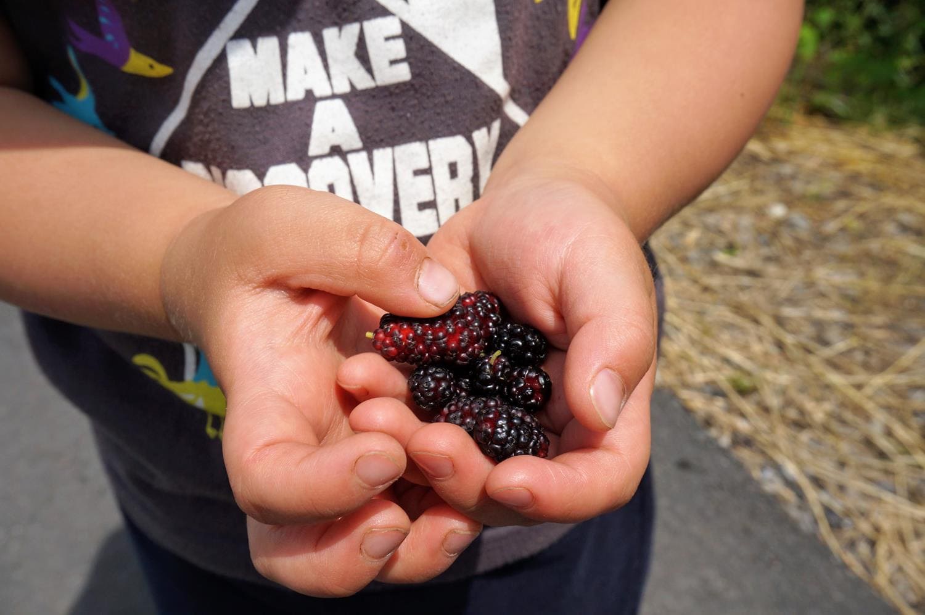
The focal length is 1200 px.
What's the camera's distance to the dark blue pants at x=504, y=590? roughly 48.1 cm
